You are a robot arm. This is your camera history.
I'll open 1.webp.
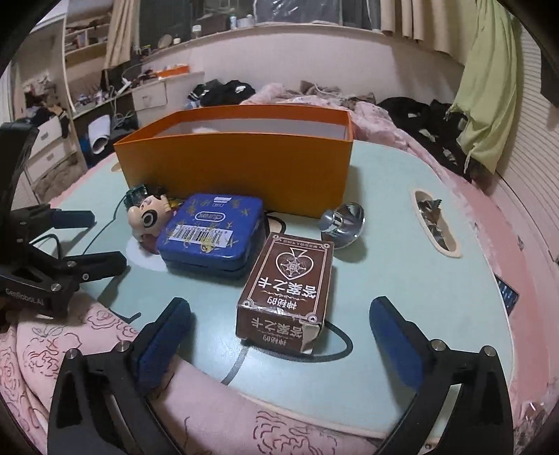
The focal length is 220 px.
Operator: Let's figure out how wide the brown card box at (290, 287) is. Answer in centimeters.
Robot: 4.0cm
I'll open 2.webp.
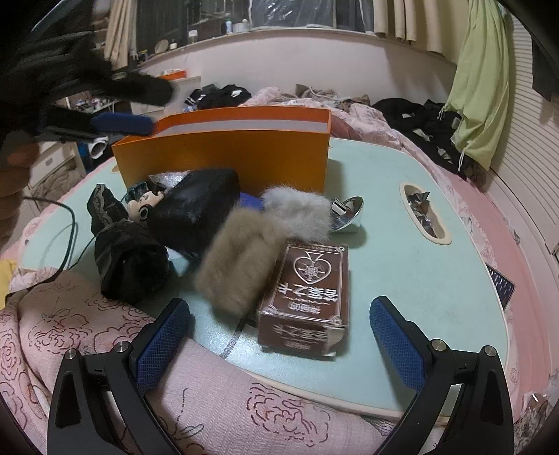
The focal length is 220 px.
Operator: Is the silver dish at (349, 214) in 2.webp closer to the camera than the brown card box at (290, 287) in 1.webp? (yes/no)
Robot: no
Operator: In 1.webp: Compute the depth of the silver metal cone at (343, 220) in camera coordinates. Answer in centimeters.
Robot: 13.7cm
